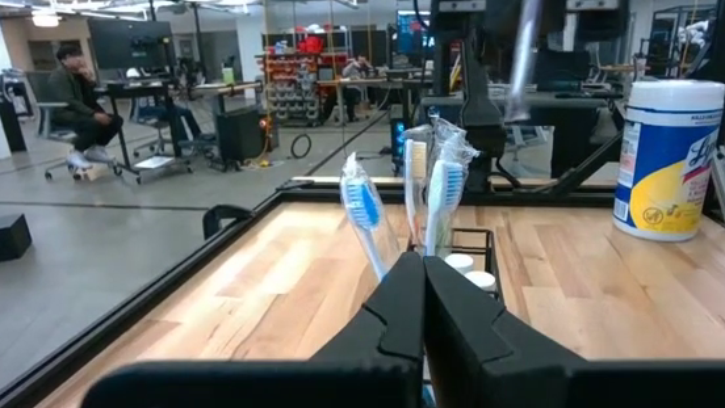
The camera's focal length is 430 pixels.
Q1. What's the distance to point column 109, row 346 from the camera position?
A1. approx. 47.3 centimeters

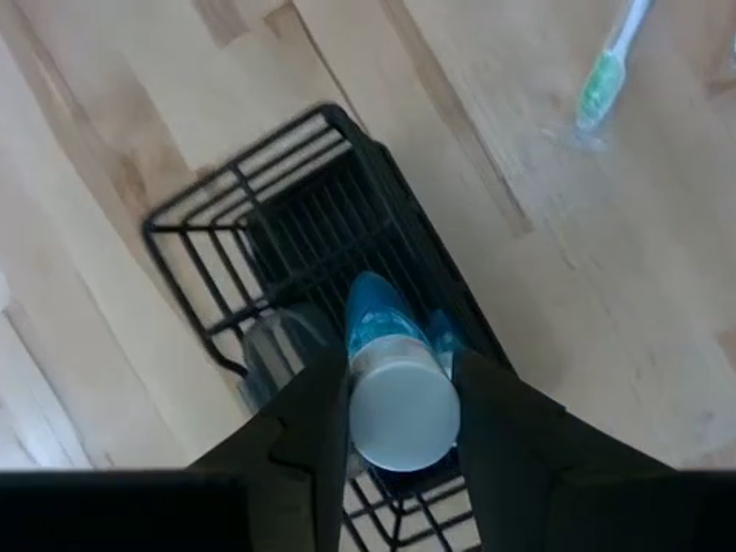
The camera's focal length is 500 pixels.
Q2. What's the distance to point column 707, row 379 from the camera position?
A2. approx. 22.8 centimeters

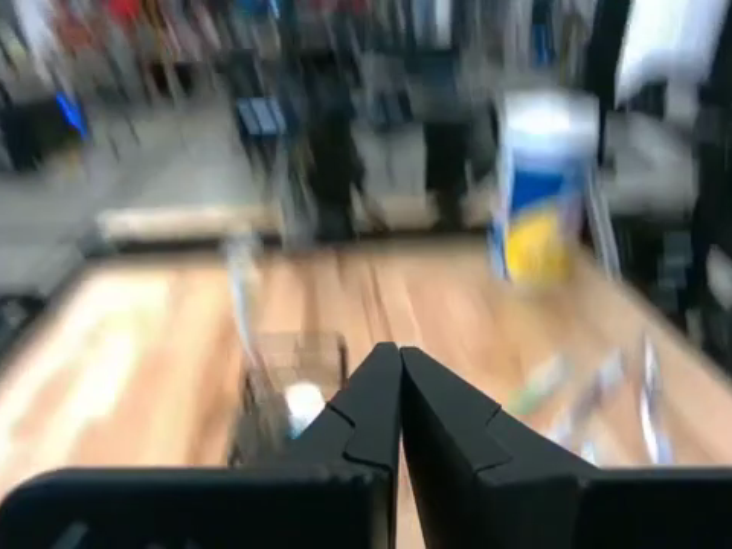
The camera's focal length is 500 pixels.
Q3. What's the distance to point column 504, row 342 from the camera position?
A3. approx. 51.0 centimeters

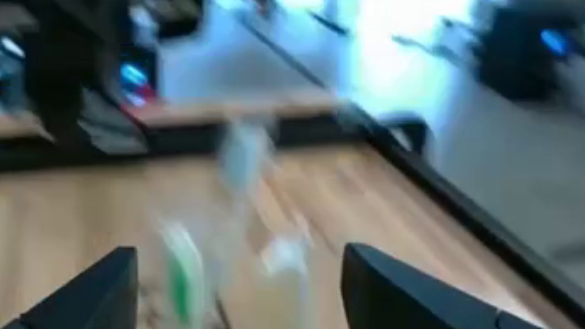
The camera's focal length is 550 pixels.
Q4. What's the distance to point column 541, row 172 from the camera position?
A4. approx. 249.8 centimeters

